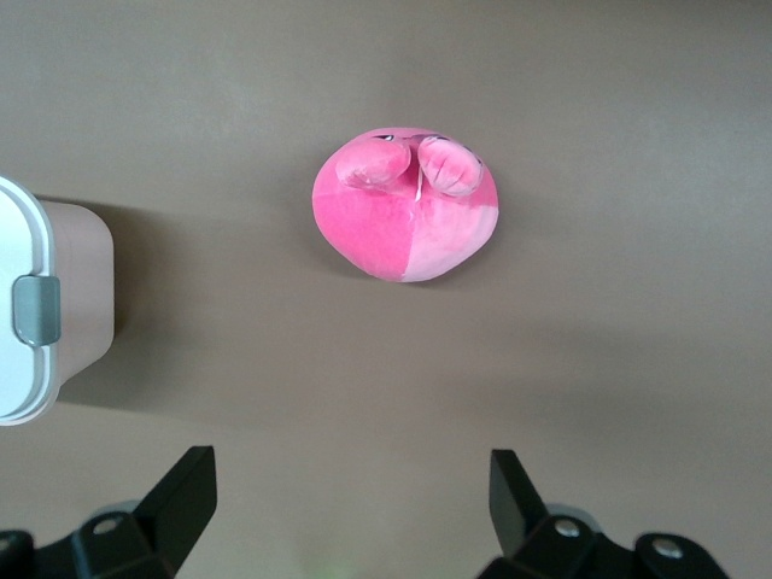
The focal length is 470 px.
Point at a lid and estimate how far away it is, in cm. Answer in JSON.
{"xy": [30, 316], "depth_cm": 40.7}
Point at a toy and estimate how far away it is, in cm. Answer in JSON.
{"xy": [405, 199], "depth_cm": 39.2}
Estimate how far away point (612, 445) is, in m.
0.586
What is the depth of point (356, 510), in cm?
62.4
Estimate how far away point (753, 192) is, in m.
0.519
